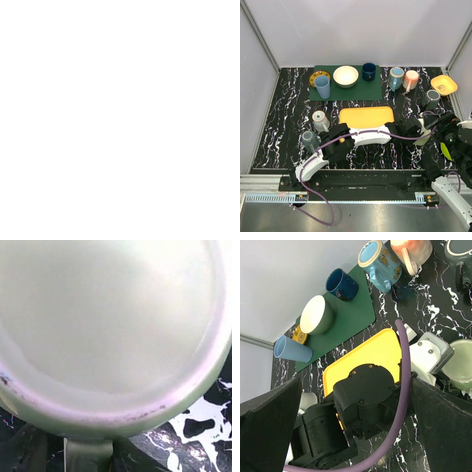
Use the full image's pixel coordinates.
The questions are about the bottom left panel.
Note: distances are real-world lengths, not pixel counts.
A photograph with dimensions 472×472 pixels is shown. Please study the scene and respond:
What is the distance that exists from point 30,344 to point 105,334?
0.064 ft

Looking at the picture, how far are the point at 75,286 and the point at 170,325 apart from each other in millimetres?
26

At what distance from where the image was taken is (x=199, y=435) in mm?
184

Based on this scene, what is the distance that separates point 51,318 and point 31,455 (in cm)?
4.2

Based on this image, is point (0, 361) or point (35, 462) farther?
point (35, 462)

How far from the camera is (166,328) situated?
3.59 inches

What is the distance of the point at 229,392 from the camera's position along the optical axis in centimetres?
18.7

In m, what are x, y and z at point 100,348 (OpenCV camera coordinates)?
(-0.004, -0.002, 0.089)

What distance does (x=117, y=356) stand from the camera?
0.089 m

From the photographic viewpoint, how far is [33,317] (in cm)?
8.7

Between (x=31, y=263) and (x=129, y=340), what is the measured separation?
0.032 m

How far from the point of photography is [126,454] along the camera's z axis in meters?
0.104

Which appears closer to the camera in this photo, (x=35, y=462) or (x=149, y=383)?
(x=149, y=383)

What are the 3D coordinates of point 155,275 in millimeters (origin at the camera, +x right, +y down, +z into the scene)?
(10, -21, 91)

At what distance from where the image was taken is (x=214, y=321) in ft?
0.304

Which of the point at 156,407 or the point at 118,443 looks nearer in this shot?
the point at 156,407

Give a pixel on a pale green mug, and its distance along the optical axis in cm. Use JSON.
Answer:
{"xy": [96, 291], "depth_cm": 9.0}

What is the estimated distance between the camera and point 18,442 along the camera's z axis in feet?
0.339
